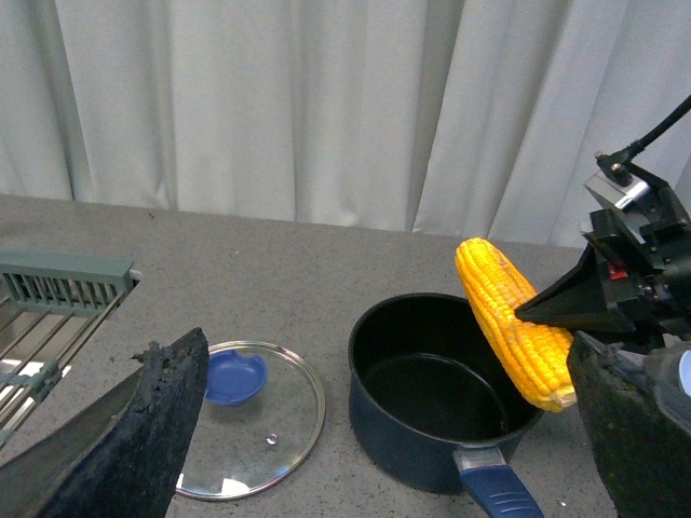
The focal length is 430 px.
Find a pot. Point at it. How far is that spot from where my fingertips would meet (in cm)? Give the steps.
Where the fingertips would meet: pixel (388, 344), depth ~ 10.2 cm
Pot: pixel (439, 412), depth ~ 41.3 cm
Ahead = object depth - fingertip depth = 41.3 - 10.2 = 31.1 cm
Right of the fingertips ~ 8.1 cm
Down from the fingertips ~ 12.3 cm
Straight-line distance = sqrt(ahead**2 + right**2 + down**2) = sqrt(31.1**2 + 8.1**2 + 12.3**2) = 34.4 cm
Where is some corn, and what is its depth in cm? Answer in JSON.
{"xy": [531, 350], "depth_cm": 27.8}
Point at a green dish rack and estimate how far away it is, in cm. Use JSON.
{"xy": [58, 294], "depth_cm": 61.7}
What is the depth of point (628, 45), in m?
0.554
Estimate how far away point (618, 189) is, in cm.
24.0
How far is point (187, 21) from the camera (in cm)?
57.1
